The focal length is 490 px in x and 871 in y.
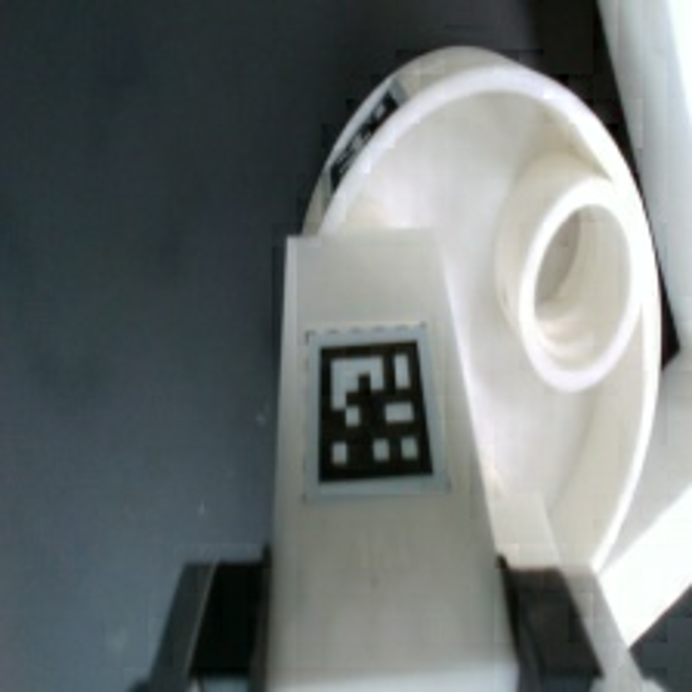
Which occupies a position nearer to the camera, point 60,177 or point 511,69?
point 511,69

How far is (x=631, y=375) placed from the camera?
144mm

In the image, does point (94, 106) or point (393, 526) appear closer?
point (393, 526)

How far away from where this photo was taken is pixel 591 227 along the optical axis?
5.65 inches

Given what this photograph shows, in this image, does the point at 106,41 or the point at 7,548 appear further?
the point at 7,548

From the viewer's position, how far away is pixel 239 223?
147 millimetres

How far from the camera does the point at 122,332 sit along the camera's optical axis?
0.495 feet

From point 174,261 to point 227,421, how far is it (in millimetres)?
34

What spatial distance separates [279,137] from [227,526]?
77mm

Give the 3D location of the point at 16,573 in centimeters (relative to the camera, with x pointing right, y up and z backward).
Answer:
(-11.4, -4.5, -16.6)

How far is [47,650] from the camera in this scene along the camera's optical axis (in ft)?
0.568

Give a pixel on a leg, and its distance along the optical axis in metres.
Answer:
[372, 341], 0.090 metres

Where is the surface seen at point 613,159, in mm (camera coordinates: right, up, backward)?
(66, 26, -123)

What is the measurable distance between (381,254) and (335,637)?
46 millimetres

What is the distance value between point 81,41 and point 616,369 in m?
0.163

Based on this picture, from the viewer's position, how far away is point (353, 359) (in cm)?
8.9

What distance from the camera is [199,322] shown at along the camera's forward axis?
0.152m

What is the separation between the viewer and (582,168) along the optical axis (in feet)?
0.413
